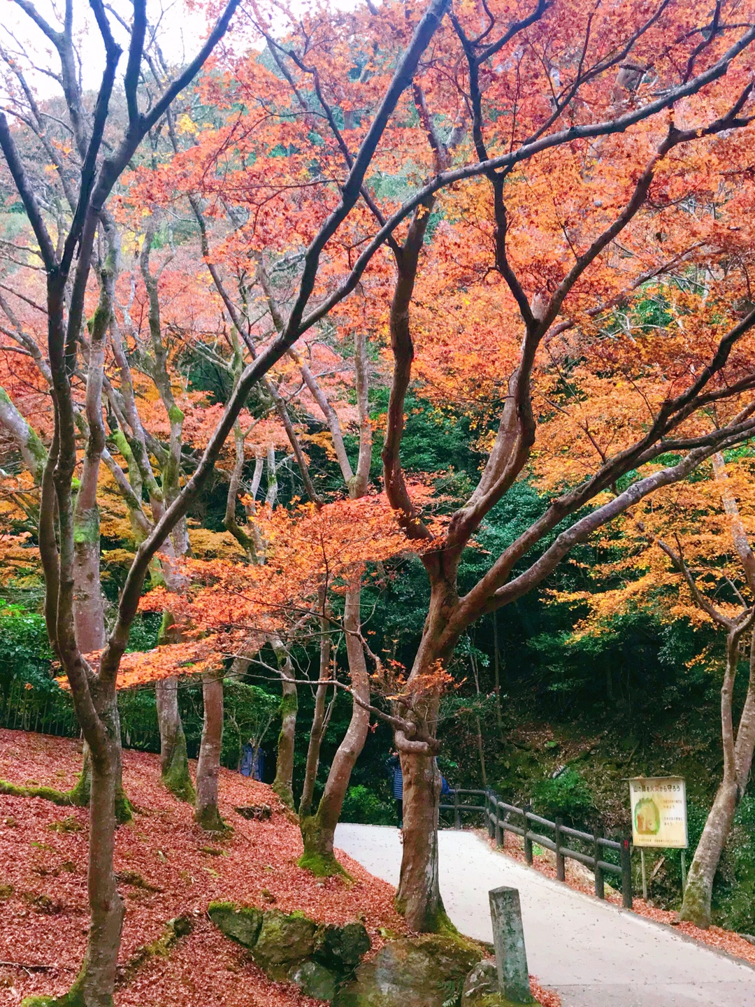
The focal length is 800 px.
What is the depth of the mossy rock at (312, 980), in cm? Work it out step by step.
Edge pixels: (294, 970), (336, 992)
True size ≈ 34.6 cm
Size in pixels = √((336 − 294)² + (992 − 970)²) = 47 px
Distance = focal length × true size / size in pixels = 800 × 34.6 / 47 = 588.9 cm
